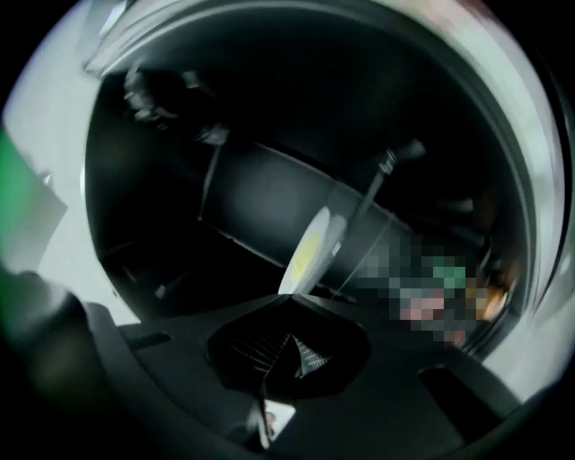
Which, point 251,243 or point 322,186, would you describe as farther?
point 251,243

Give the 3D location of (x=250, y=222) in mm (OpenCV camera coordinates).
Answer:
(-107, -16, 360)

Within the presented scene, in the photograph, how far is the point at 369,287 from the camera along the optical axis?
0.36m

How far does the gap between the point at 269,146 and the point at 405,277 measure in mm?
523

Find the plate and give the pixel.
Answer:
(312, 251)

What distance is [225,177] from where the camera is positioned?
33.5 cm

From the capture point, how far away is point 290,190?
316 millimetres

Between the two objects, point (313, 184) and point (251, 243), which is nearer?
point (313, 184)

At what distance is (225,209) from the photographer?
1.191ft

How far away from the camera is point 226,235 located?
386 mm

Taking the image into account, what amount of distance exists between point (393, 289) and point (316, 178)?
15.90 inches

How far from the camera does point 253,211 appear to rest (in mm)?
349

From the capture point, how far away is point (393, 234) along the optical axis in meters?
0.30

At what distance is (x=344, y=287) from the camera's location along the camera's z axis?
37.3 cm

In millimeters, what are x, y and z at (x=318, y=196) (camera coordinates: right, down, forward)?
(67, -75, 309)

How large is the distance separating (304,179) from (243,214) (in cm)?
18.5

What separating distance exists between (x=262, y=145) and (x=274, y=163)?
5.5 cm
